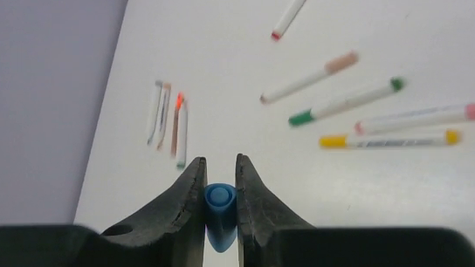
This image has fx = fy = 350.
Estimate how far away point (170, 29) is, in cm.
64.0
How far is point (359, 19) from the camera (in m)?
0.361
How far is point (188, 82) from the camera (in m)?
0.557
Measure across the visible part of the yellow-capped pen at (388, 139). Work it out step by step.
True span: about 12.3 cm
Opposite edges: (319, 143), (460, 136)
Span in the image = sqrt((460 - 319)^2 + (143 - 136)^2) = 141 px
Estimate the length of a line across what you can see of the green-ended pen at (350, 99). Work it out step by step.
True span: about 12.3 cm
Opposite edges: (289, 122), (403, 81)
Span in the image = sqrt((403 - 289)^2 + (122 - 81)^2) = 121 px
